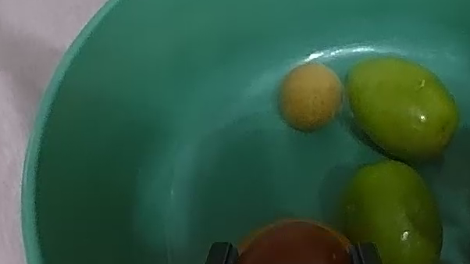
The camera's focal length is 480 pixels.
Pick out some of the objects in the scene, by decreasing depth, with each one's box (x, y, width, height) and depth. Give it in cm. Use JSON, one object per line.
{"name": "small yellow round fruit", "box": [279, 62, 64, 70], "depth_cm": 19.9}
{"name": "green grape", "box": [347, 57, 112, 105], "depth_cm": 17.8}

